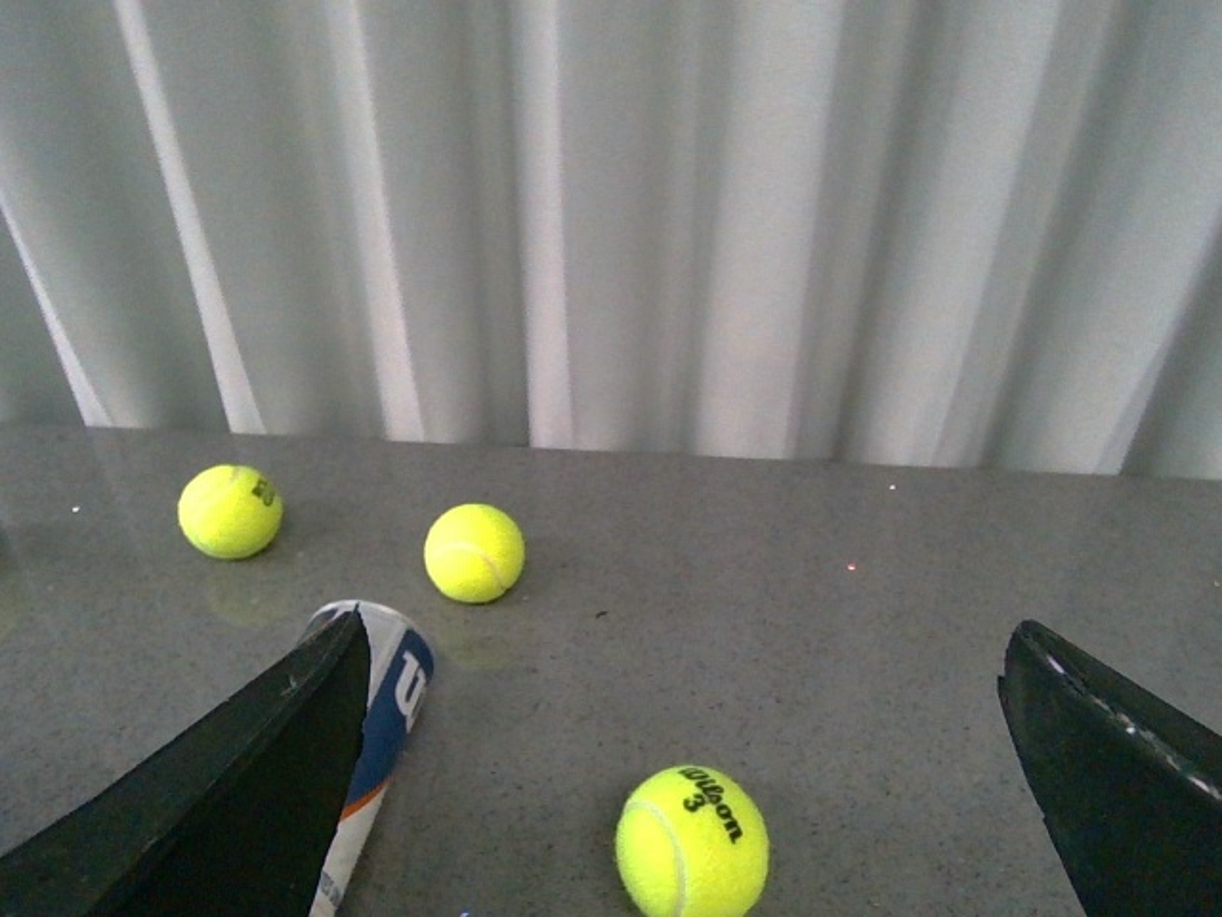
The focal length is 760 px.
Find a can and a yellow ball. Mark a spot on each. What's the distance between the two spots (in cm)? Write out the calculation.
Can: at (380, 725), depth ≈ 38.4 cm
Yellow ball: at (694, 839), depth ≈ 31.9 cm
Gap across the image ≈ 15.4 cm
Depth gap = 38.4 - 31.9 = 6.5 cm
Total distance = √(gap across the image² + depth gap²) = √(15.4² + 6.5²) = 16.7 cm
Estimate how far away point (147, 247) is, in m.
0.678
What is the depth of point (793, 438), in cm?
71.6
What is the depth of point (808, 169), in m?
0.582
